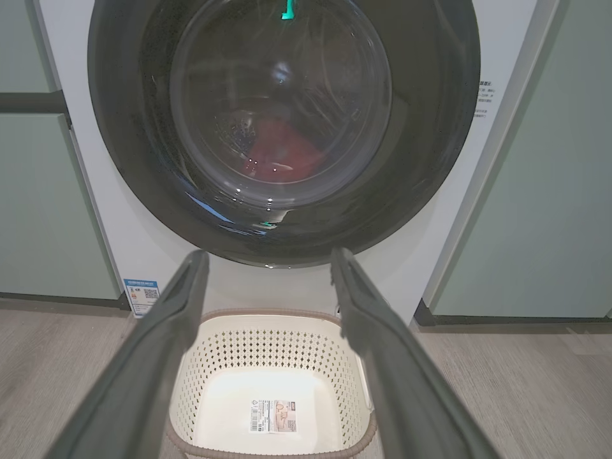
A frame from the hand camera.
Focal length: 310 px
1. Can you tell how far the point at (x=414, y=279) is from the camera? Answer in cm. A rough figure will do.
61 centimeters from the camera.
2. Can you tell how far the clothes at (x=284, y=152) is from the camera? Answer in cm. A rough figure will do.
48 centimeters from the camera.
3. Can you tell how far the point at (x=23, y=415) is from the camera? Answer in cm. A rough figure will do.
52 centimeters from the camera.
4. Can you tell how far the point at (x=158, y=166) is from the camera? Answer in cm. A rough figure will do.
43 centimeters from the camera.
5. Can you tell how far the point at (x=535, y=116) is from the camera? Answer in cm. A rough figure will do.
44 centimeters from the camera.
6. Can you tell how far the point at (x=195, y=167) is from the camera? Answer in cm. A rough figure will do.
47 centimeters from the camera.
